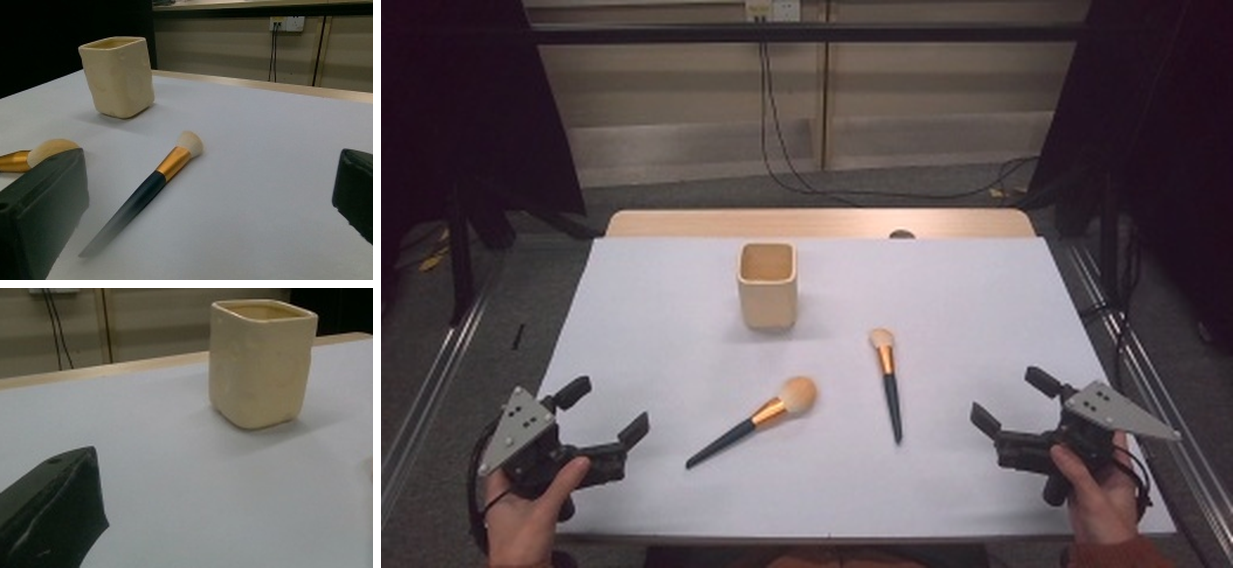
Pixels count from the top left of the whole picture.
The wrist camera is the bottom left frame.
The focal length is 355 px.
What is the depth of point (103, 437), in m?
0.327
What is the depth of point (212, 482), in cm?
27.9
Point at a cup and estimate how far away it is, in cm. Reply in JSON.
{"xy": [263, 363], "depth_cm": 30.8}
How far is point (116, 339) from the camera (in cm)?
151.0
